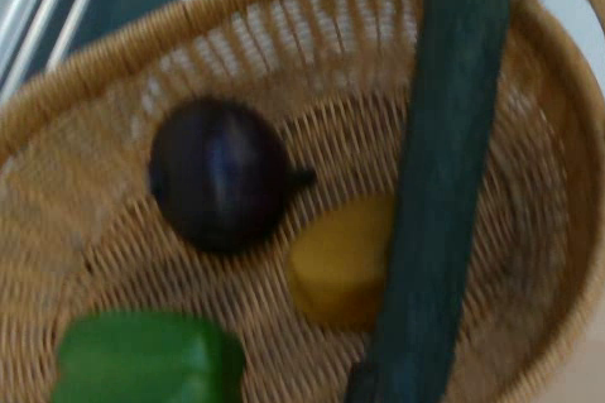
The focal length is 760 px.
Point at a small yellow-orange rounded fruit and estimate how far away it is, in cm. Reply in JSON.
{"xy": [339, 265], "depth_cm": 35.9}
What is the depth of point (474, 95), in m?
0.324
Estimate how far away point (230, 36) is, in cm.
42.2
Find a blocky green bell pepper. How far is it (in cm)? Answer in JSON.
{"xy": [145, 384], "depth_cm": 35.3}
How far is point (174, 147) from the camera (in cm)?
37.4
